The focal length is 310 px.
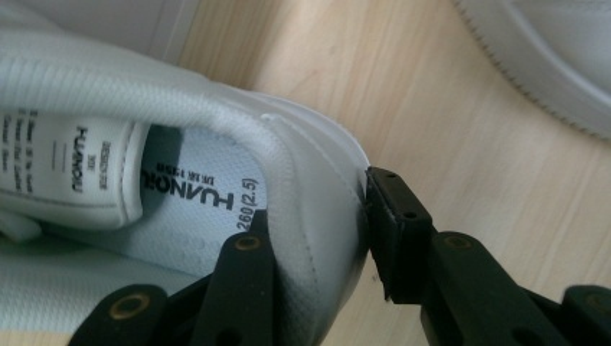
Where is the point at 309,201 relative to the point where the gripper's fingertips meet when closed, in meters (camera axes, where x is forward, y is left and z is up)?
(-0.040, 0.009, 0.001)

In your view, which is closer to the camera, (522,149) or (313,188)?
(313,188)

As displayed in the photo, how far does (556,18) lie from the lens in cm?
12.2

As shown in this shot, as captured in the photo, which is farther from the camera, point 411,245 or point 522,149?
point 522,149

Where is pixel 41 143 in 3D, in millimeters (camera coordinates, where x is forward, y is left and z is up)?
(122, 104, 12)

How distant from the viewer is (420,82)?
165 millimetres

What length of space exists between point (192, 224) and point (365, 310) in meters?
0.117

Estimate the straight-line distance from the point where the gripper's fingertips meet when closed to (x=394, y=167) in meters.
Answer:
0.070

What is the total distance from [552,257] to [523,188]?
0.139 ft

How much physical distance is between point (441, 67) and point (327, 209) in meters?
0.127

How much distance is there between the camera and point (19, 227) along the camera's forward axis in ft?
0.351

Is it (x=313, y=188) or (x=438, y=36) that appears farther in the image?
(x=438, y=36)

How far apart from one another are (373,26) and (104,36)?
143 millimetres

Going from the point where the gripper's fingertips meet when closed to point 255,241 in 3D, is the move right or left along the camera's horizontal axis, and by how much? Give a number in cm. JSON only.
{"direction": "left", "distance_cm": 2.1}

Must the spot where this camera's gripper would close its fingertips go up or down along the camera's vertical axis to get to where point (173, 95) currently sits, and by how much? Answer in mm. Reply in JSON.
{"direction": "up", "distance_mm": 27}

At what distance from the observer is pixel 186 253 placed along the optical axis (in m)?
0.121

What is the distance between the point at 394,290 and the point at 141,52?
169mm

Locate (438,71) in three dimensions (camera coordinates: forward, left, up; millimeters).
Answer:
(164, -70, 54)

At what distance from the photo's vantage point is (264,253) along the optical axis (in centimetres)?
6.7

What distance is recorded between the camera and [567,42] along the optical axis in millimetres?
125

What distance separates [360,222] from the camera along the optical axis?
3.56 inches

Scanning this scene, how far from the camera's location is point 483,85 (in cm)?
16.3

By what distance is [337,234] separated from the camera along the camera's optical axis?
0.077 meters

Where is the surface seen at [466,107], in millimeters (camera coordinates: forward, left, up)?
(165, -85, 35)

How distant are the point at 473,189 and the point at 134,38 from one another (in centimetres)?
19.9
